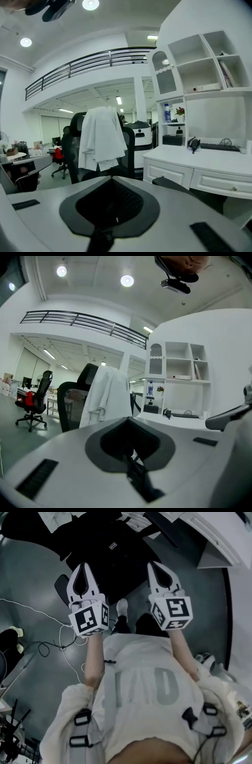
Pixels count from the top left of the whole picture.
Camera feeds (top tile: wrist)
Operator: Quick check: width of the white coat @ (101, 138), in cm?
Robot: About 27.0 centimeters across.
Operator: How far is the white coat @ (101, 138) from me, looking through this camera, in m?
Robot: That's 0.479 meters.
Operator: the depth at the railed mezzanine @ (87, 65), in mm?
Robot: 2264 millimeters from the camera.
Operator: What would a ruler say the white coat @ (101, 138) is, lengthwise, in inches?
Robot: Approximately 16.7 inches.
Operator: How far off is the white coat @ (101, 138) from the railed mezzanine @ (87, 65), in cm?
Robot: The distance is about 314.3 centimeters.
